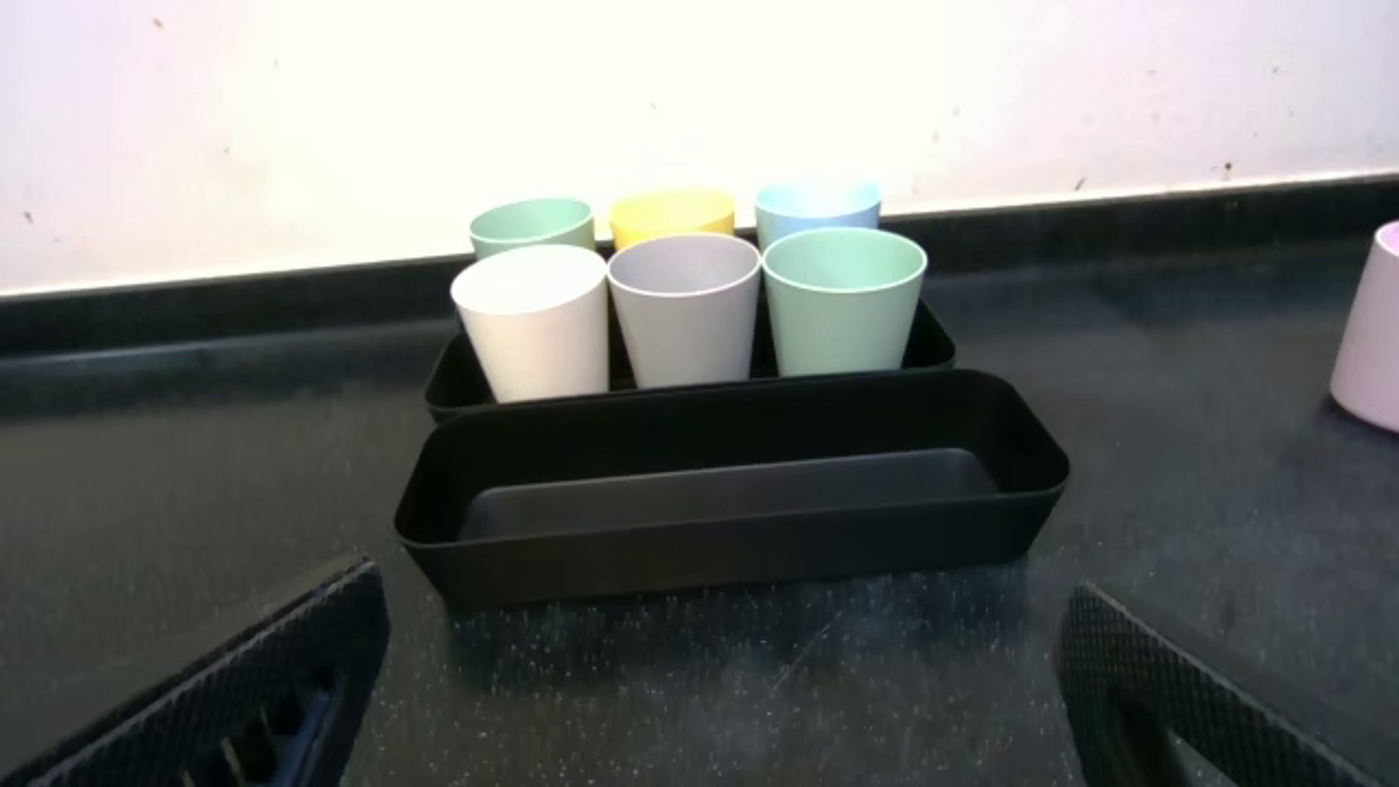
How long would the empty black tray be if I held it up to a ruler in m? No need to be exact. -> Probably 0.26 m.
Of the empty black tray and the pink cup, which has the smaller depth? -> The empty black tray is closer to the camera.
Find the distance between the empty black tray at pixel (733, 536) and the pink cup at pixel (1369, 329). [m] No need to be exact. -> Close to 0.33 m.
